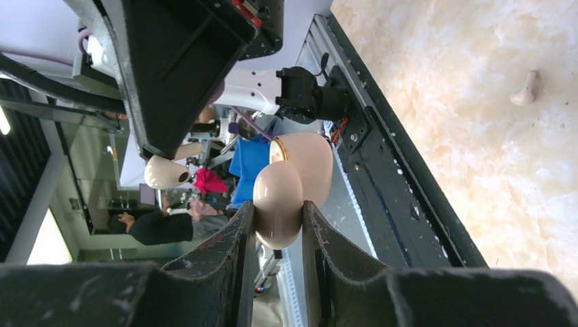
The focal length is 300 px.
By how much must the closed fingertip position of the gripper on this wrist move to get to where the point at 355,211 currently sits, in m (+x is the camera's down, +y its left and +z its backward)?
(0.061, -0.121, -0.374)

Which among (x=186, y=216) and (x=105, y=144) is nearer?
(x=186, y=216)

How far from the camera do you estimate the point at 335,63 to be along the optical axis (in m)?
0.63

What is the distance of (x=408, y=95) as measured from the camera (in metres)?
0.42

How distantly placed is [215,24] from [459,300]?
16.4 cm

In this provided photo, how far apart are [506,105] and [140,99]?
0.33 metres

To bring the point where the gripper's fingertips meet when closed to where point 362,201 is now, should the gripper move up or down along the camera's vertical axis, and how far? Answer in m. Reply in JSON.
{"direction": "down", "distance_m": 0.042}

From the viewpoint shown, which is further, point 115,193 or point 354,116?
point 115,193

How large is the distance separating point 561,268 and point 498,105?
0.524ft

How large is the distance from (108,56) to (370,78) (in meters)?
0.46

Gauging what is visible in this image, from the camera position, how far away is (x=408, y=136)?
433 millimetres

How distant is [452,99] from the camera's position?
0.35m

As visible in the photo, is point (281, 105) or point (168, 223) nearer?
point (281, 105)

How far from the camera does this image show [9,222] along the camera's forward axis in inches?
134.98

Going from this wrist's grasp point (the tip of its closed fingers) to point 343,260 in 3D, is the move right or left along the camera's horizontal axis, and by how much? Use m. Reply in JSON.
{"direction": "right", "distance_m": 0.018}

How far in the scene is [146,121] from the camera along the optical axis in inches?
4.90

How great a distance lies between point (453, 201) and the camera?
0.35m

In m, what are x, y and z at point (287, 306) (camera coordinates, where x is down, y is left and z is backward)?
(0.375, 0.005, -0.782)

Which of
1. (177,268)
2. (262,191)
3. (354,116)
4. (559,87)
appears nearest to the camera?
(177,268)

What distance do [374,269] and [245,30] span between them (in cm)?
14.2

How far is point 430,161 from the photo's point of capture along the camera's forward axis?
1.252 feet

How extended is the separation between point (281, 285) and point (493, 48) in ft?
2.45

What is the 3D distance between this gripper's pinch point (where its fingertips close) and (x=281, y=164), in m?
0.03

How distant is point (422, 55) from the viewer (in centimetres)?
40.2

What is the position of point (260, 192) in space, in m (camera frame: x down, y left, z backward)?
(0.012, 0.013, -0.129)

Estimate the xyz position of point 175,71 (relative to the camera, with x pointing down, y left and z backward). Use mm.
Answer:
(-46, 55, -142)

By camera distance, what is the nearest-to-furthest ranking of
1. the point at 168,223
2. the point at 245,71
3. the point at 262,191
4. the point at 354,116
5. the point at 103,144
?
1. the point at 262,191
2. the point at 245,71
3. the point at 354,116
4. the point at 168,223
5. the point at 103,144
